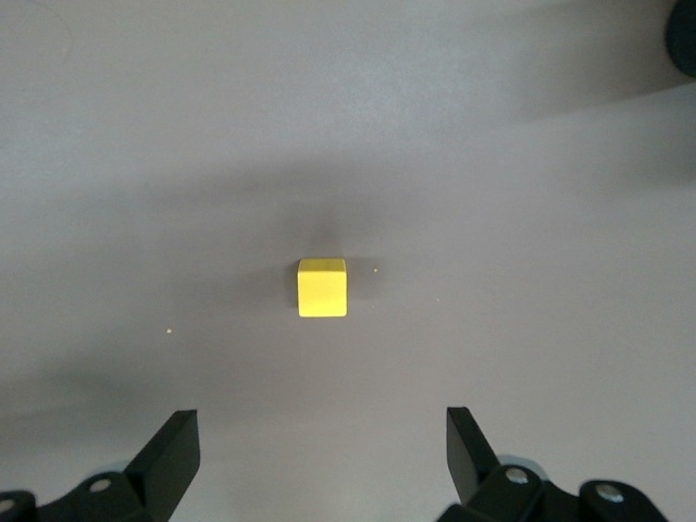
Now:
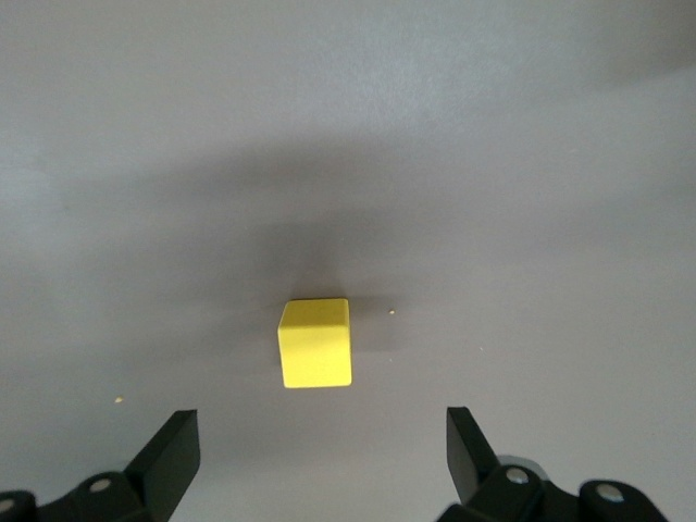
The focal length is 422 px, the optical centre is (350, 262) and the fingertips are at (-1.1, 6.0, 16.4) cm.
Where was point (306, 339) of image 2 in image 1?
[316, 280]
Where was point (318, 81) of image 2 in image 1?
[331, 105]
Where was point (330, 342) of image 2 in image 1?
[332, 282]
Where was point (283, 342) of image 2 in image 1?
[300, 281]
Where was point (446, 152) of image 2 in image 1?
[417, 158]
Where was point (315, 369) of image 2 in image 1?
[321, 302]
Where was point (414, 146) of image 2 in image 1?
[395, 153]
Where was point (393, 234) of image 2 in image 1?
[379, 213]
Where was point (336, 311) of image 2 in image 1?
[337, 264]
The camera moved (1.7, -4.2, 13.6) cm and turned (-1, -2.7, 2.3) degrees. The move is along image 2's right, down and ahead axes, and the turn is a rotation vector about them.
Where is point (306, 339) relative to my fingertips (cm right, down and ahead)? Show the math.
Same point in image 1: (316, 280)
Lens distortion: small
Without the rotation = (316, 280) rotated by (1, 2.7, -2.3) degrees = (337, 274)
Shift in y = 274 − 339 = -65 px
Pixels from centre = 274 − 262 = 12 px
Depth = (focal length × move down − pixels from centre × move ahead) ÷ shift = (422 × (-4.2) − 12 × 13.6) ÷ (-65) = (-1772.4 − 163.2) ÷ (-65) = -1935.6 ÷ (-65) = 29.8 cm
Right of the camera = (x − centre x) × depth ÷ focal length = (306 − 350) × 29.8 ÷ 422 = -3.1 cm
Down from the camera = (y − centre y) × depth ÷ focal length = (339 − 262) × 29.8 ÷ 422 = 5.4 cm
From the fingertips = (right, down, depth) − fingertips = (-3.1, 5.4, 29.8) − (-1.1, 6.0, 16.4) = (-2.0, -0.6, 13.4) cm
Between the fingers? no
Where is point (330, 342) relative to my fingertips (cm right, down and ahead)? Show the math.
Same point in image 1: (332, 282)
Lens distortion: small
Without the rotation = (332, 282) rotated by (1, 2.7, -2.3) degrees = (353, 275)
Shift in y = 275 − 342 = -67 px
Pixels from centre = 275 − 262 = 13 px
Depth = (focal length × move down − pixels from centre × move ahead) ÷ shift = (422 × (-4.2) − 13 × 13.6) ÷ (-67) = (-1772.4 − 176.8) ÷ (-67) = -1949.2 ÷ (-67) = 29.1 cm
Right of the camera = (x − centre x) × depth ÷ focal length = (330 − 350) × 29.1 ÷ 422 = -1.4 cm
Down from the camera = (y − centre y) × depth ÷ focal length = (342 − 262) × 29.1 ÷ 422 = 5.5 cm
From the fingertips = (right, down, depth) − fingertips = (-1.4, 5.5, 29.1) − (-1.1, 6.0, 16.4) = (-0.3, -0.5, 12.7) cm
Between the fingers? no
